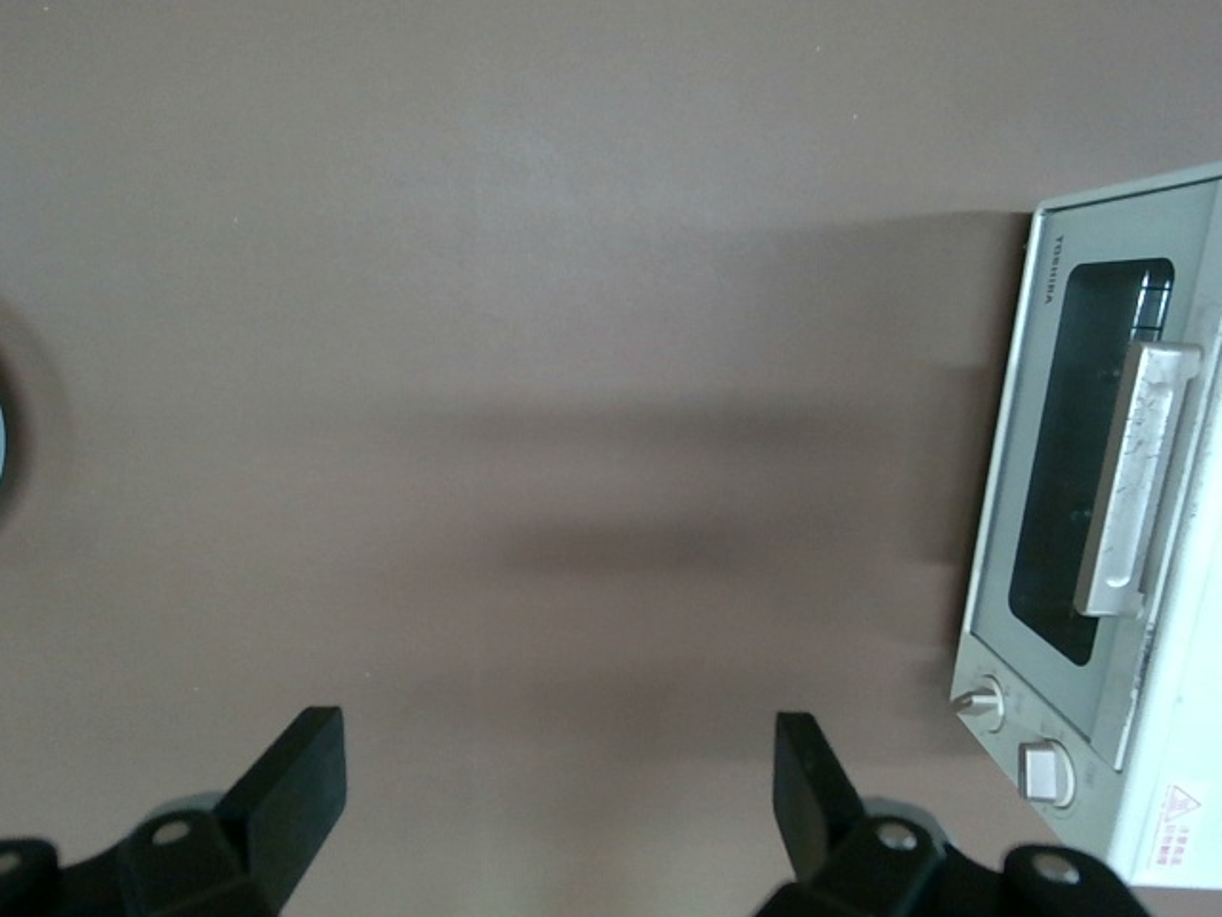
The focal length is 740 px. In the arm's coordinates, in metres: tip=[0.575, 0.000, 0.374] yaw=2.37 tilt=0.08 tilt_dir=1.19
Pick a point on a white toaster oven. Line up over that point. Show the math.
White toaster oven: pixel (1089, 667)
Spot straight below the gripper: (592, 428)
Offset right in the picture: about 0.274 m
Offset up in the picture: about -0.115 m
Picture right, in the arm's axes = (cos(yaw), sin(yaw)) = (cos(2.37), sin(2.37)) = (-0.717, 0.697)
Picture up, in the arm's axes = (-sin(yaw), cos(yaw)) = (-0.697, -0.717)
Move = offset right * picture right + offset up * picture up = 0.274 * (-0.717, 0.697) + (-0.115) * (-0.697, -0.717) = (-0.116, 0.273) m
Goal = tip + move = (0.575, 0.000) + (-0.116, 0.273) = (0.459, 0.273) m
Distance to move = sqrt((-0.116)^2 + 0.273^2) = 0.297 m
Lined up before the move (within 0.02 m)? 0.297 >= 0.02, so no
